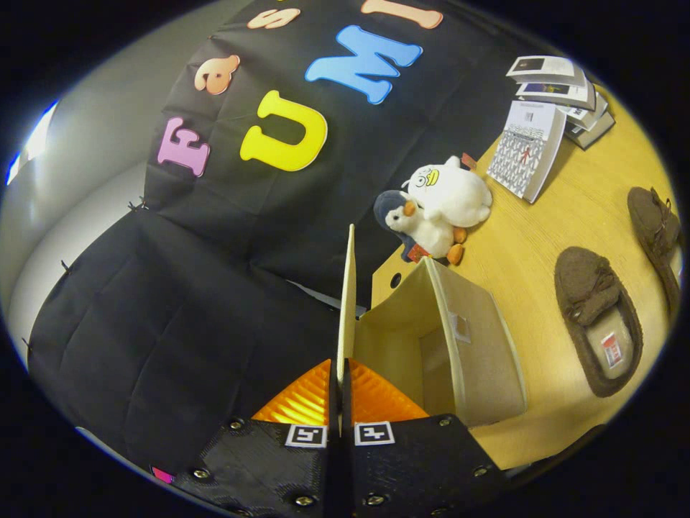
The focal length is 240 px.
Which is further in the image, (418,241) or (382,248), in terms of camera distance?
(382,248)

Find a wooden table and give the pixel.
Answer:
(541, 223)

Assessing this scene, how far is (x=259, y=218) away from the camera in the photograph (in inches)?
35.65

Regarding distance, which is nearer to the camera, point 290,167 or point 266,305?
point 290,167

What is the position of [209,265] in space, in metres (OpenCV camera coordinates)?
(-0.592, 0.029, 0.912)

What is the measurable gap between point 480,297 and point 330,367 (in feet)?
0.919

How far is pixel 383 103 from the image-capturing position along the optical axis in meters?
0.580

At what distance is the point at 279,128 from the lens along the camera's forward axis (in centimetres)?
67.2

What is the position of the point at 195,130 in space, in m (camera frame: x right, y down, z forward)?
(-0.595, -0.608, 0.671)

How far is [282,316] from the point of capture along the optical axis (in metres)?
0.930

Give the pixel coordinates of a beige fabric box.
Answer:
[476, 352]

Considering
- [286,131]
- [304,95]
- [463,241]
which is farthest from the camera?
[286,131]

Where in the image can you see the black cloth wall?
[195, 323]

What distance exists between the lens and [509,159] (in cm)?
36.5

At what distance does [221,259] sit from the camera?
961 mm

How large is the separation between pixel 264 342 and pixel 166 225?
812mm

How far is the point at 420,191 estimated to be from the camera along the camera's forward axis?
1.554ft

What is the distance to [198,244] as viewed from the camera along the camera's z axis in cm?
94.3

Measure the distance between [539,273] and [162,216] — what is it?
142.8 centimetres

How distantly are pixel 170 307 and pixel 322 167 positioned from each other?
0.832 meters
